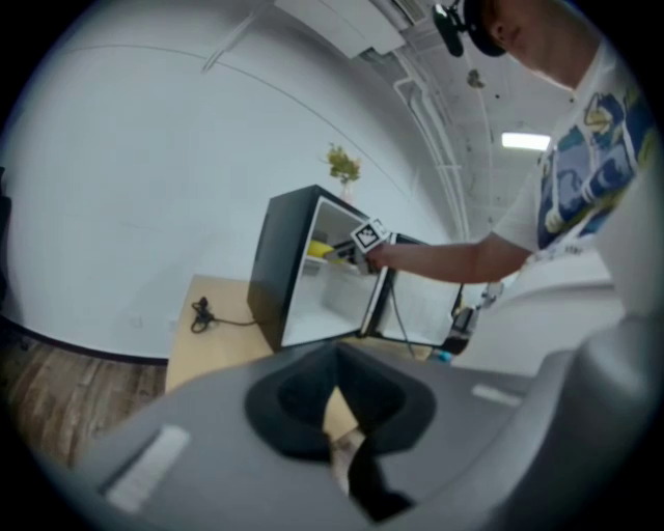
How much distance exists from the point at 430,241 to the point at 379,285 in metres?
3.258

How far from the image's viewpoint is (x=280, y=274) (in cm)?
40.4

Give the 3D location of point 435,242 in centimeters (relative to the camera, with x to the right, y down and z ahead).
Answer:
(250.0, -57.5, 343.7)

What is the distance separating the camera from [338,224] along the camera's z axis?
1.988ft

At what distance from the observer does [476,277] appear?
248 millimetres

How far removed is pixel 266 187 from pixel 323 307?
2.744 feet

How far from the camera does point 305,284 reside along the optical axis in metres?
0.657

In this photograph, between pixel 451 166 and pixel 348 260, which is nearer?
pixel 348 260

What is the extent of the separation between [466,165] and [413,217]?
1938 millimetres

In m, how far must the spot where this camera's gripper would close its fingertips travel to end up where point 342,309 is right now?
0.644

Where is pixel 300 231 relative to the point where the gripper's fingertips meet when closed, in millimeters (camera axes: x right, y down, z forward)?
(-87, -134, 252)

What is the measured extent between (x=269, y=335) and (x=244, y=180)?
909mm

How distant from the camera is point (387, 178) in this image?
170.0 cm

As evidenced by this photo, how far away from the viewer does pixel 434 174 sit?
2598mm

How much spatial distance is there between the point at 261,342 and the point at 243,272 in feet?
2.147

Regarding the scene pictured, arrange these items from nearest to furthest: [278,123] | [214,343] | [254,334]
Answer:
[214,343] < [254,334] < [278,123]

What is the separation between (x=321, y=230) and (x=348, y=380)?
0.601 m

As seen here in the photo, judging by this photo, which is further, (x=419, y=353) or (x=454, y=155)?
(x=454, y=155)

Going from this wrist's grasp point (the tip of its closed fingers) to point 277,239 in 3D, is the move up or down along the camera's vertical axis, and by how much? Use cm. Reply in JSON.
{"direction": "up", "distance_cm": 13.3}

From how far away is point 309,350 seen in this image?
0.299 feet

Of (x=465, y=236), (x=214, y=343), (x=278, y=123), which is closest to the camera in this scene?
(x=214, y=343)

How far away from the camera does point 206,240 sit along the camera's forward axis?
30.17 inches

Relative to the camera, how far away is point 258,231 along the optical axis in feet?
3.146

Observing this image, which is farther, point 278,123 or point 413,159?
point 413,159

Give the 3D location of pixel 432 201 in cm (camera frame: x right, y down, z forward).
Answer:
(204.2, -132.6, 280.3)

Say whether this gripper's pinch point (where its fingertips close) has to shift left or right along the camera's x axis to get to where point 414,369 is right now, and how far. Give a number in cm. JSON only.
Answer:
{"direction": "right", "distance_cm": 3.1}

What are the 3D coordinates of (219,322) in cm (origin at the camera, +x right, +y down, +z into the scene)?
(-39.8, 19.8, 45.8)
